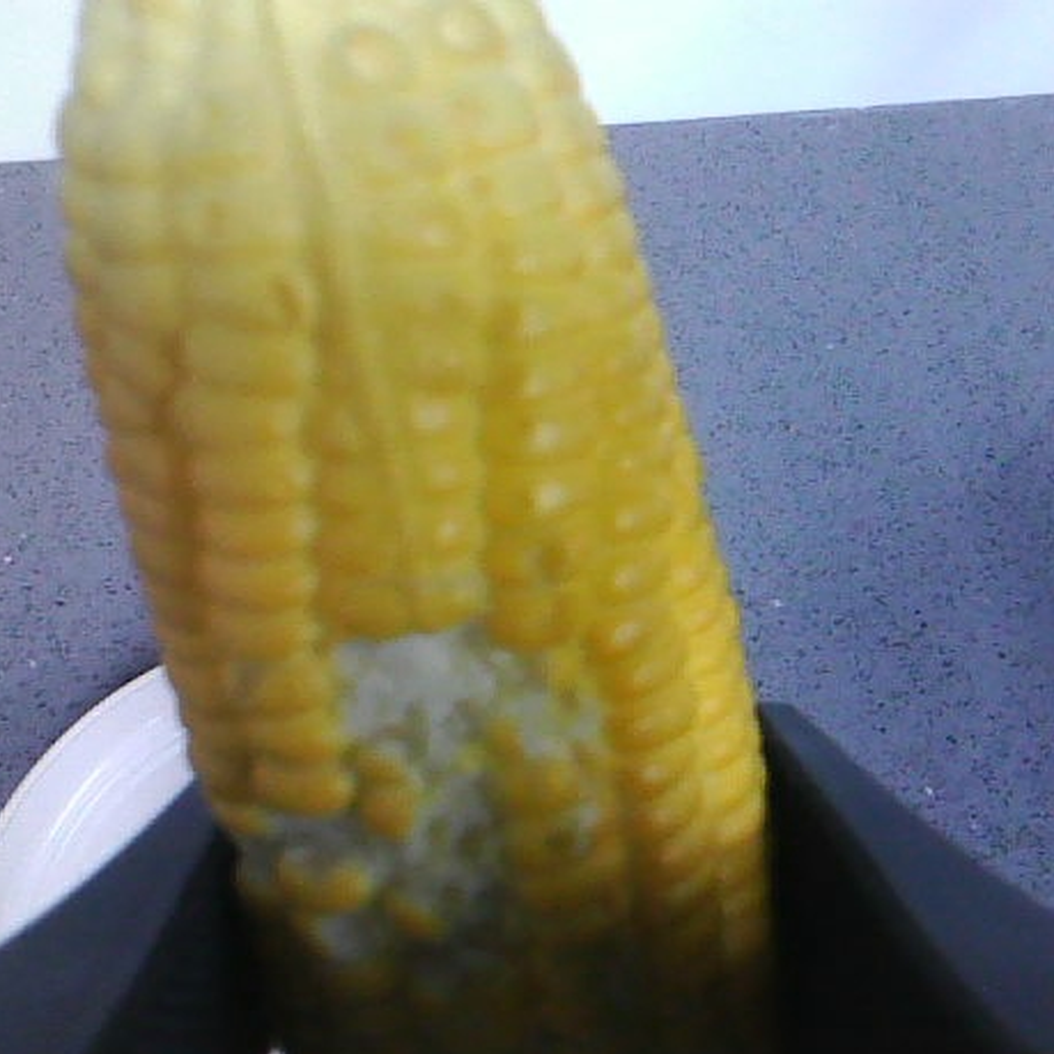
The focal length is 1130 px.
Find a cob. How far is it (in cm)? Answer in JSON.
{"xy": [407, 465], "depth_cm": 7.8}
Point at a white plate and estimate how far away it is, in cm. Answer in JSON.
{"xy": [115, 770], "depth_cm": 38.2}
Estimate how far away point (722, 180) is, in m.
0.548
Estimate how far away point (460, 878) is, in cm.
8.7
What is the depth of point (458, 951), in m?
0.088
